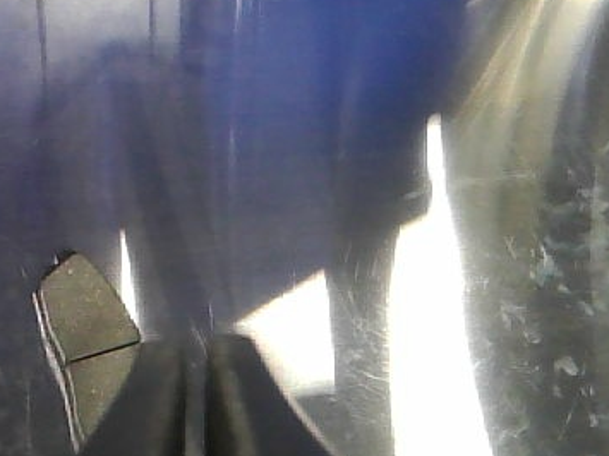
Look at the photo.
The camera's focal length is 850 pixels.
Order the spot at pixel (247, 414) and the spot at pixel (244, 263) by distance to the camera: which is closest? the spot at pixel (247, 414)
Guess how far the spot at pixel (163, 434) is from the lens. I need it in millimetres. about 89 mm
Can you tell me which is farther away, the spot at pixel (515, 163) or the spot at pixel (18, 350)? the spot at pixel (515, 163)
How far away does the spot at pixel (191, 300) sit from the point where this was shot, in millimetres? about 375 mm
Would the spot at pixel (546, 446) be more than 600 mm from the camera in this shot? no
